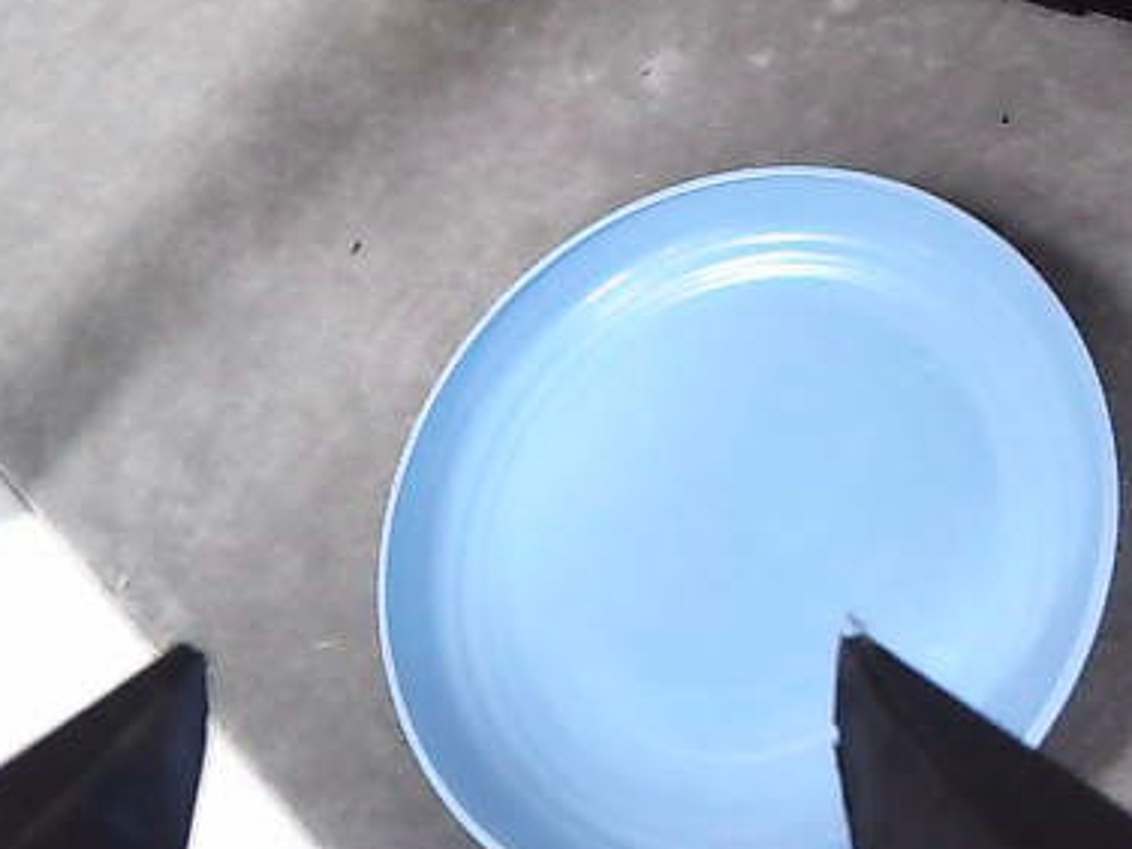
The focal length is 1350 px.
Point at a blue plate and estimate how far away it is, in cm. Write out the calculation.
Pixel: (787, 407)
Opposite edges: (437, 794), (1045, 287)
Apparent size = sqrt((1045 - 437)**2 + (794 - 287)**2) = 792 px
Actual size ~ 19.7 cm
Depth = focal length * actual size / apparent size = 1350 * 19.7 / 792 = 33.6 cm
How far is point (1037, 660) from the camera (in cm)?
29.9
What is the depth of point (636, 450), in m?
0.386
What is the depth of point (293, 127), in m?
0.543
